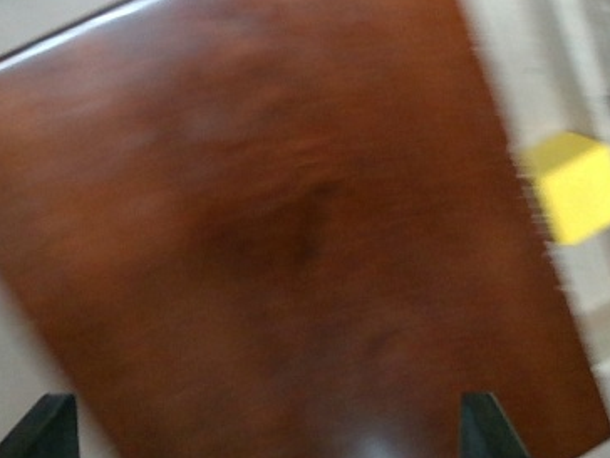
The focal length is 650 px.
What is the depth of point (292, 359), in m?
0.332
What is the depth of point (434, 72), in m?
0.309
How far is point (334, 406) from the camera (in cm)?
34.4
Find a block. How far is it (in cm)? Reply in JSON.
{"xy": [580, 187], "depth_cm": 39.0}
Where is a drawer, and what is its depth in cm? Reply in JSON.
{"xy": [532, 5], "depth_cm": 38.6}
